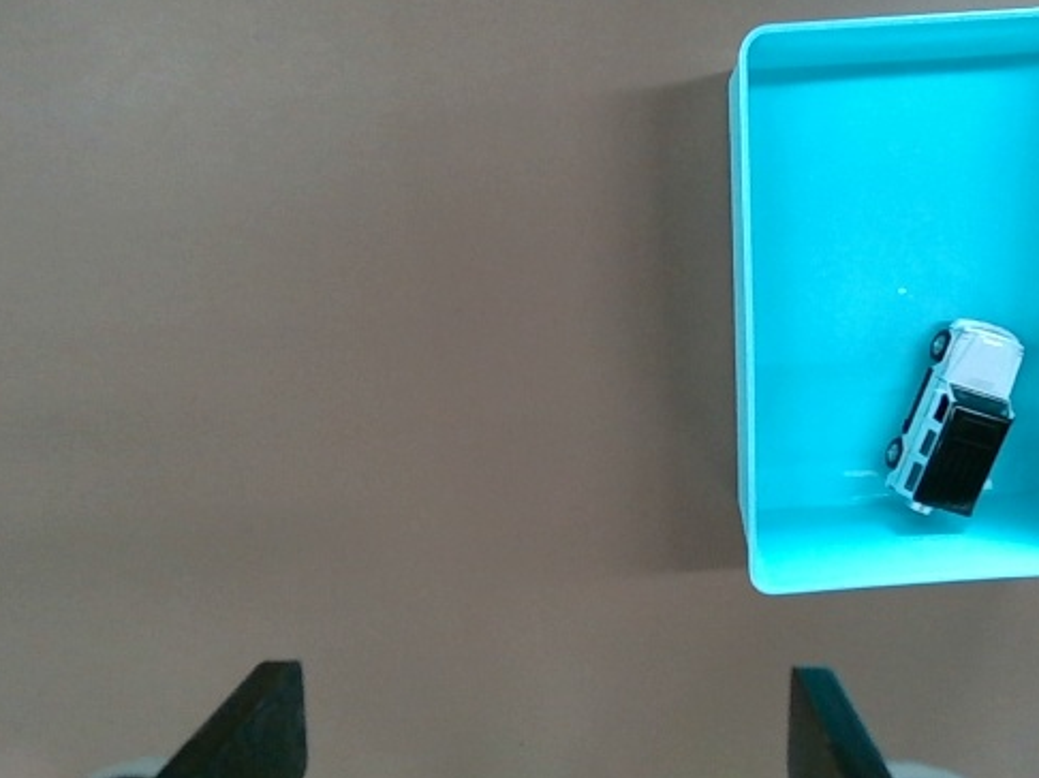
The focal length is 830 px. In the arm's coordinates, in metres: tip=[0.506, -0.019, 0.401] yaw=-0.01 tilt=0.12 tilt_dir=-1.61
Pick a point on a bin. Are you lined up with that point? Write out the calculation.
Bin: at (745, 296)
Spot straight below the gripper: (589, 333)
Gap right in the picture ≈ 0.089 m
Gap up in the picture ≈ 0.037 m
Picture right, in the arm's axes = (cos(yaw), sin(yaw)) = (cos(-0.01), sin(-0.01)) = (1.000, -0.010)
Picture up, in the arm's axes = (-sin(yaw), cos(yaw)) = (0.010, 1.000)
Move = gap right · picture right + gap up · picture up = 0.089 · (1.000, -0.010) + 0.037 · (0.010, 1.000) = (0.089, 0.036) m
Goal = tip + move = (0.506, -0.019) + (0.089, 0.036) = (0.595, 0.017) m
Distance to move = √(0.089² + 0.036²) = 0.096 m
Lined up (within 0.02 m)? 0.096 ≥ 0.02, so no
